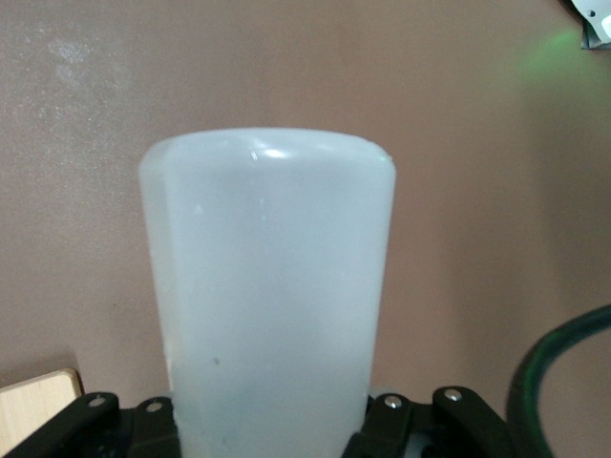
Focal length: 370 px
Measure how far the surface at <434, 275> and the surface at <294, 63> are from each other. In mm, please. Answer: about 241 millimeters
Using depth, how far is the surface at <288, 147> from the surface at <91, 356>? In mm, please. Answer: about 237 millimeters
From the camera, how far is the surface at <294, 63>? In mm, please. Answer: about 324 millimeters
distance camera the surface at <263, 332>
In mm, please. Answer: about 97 millimeters
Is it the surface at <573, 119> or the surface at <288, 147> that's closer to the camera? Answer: the surface at <288, 147>
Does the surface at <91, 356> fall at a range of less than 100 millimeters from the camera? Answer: no
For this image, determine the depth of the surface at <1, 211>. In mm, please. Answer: about 239 millimeters
